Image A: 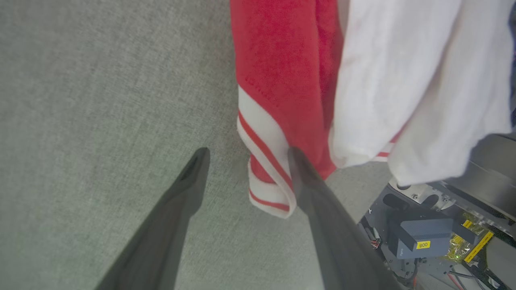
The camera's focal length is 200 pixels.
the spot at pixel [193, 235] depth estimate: 138 millimetres
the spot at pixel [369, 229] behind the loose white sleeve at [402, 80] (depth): 301 millimetres
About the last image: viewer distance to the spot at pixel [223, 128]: 119 millimetres
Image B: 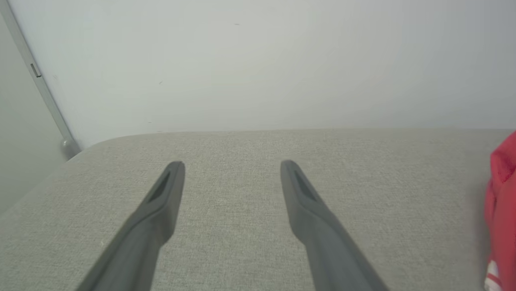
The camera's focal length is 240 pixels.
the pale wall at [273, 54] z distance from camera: 568 millimetres
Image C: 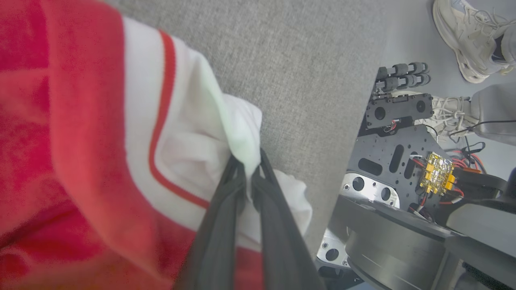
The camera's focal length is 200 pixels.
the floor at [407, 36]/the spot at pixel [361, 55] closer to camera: The spot at pixel [361, 55]
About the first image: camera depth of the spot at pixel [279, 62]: 95 millimetres
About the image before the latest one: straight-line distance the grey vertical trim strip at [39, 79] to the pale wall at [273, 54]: 682 millimetres
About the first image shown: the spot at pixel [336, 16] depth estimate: 94 millimetres
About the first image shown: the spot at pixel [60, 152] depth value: 119 millimetres
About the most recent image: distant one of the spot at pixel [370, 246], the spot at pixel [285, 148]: The spot at pixel [370, 246]
